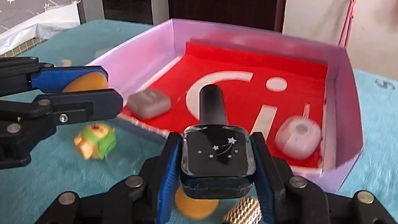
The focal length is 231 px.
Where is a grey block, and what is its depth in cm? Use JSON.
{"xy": [149, 101], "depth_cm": 27.3}
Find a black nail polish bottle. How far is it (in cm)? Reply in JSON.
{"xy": [217, 150], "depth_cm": 10.2}
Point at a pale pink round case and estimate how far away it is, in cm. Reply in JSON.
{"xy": [298, 134], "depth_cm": 21.9}
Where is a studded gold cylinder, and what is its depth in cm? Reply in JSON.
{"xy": [242, 216], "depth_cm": 15.2}
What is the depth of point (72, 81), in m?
0.135
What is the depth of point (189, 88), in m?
0.339
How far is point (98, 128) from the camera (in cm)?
22.1
